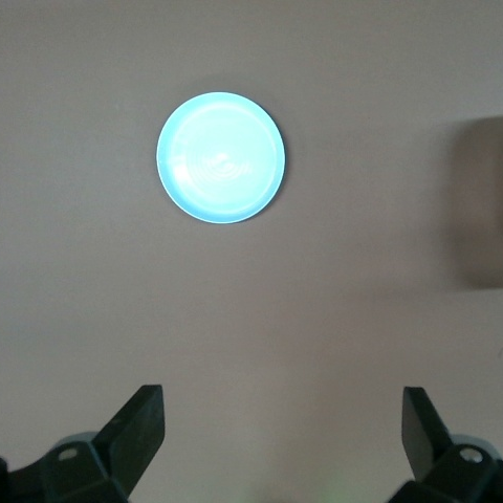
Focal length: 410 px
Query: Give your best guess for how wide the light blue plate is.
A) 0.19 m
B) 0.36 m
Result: A)
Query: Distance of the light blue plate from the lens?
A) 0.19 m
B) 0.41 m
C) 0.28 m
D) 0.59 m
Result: D)
